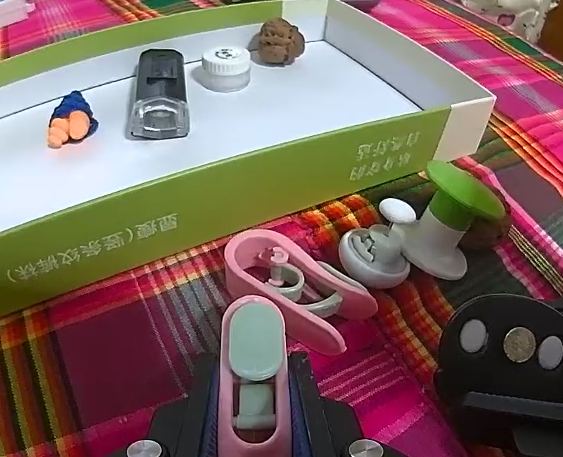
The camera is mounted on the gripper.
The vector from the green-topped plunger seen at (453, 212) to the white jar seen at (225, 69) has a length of 14.4 centimeters.
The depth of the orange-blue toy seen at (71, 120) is 18.9 centimeters.
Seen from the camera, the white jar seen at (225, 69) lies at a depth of 22.4 centimeters.
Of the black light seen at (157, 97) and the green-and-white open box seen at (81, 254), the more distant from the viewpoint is the black light.
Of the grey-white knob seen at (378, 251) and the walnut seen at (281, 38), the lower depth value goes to the grey-white knob.
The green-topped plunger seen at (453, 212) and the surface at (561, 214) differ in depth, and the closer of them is the green-topped plunger seen at (453, 212).
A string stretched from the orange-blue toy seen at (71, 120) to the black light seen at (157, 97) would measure 4.4 centimeters.
